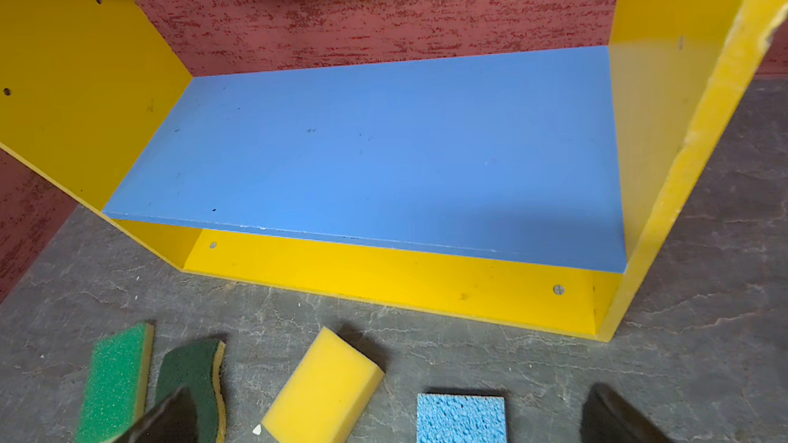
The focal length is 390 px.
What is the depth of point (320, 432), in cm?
34.7
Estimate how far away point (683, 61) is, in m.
0.163
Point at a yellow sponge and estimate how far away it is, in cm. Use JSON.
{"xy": [321, 402], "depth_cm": 36.1}
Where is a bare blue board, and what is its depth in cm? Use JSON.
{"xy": [461, 156], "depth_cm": 32.5}
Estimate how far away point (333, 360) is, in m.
0.380
